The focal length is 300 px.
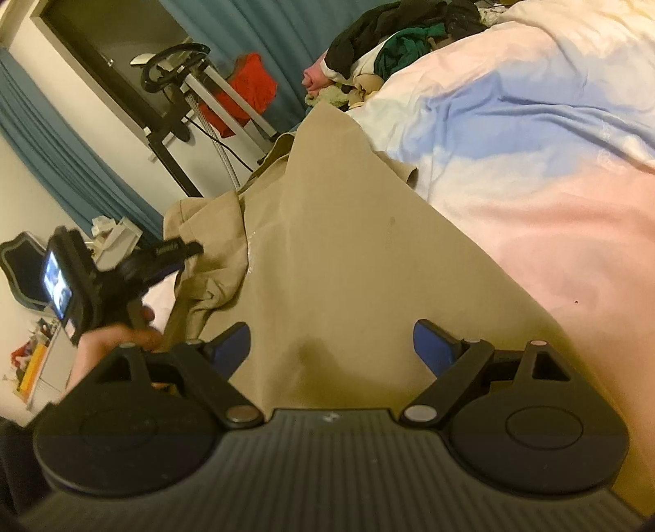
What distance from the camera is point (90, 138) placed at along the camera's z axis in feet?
4.223

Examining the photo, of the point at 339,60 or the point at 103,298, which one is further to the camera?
the point at 339,60

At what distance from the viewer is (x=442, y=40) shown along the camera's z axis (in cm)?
80.7

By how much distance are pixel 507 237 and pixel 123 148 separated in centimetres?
192.7

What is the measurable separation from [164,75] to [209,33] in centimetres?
53.4

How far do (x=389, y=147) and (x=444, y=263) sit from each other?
17.9cm

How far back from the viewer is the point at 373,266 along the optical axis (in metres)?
0.207

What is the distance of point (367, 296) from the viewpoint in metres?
0.197

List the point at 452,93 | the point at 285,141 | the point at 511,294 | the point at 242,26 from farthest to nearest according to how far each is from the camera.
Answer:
1. the point at 242,26
2. the point at 285,141
3. the point at 452,93
4. the point at 511,294

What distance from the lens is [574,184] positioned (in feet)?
0.490

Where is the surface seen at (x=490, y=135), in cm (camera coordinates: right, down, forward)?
(13.7, -10.7, 22.6)

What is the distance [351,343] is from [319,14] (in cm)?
145.0

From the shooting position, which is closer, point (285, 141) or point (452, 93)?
point (452, 93)

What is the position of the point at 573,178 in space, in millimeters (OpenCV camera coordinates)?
(161, -53, 152)

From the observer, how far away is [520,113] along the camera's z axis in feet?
0.710

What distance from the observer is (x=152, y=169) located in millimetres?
1531

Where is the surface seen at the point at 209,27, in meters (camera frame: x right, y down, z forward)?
(-0.554, -1.033, 0.993)

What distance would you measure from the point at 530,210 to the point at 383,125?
0.228 m

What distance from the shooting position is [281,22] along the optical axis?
3.472 feet

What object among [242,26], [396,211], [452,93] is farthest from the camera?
[242,26]

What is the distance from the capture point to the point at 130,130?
1347mm

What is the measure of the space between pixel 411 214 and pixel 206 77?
1.077 meters

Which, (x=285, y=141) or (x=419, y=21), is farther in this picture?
(x=419, y=21)
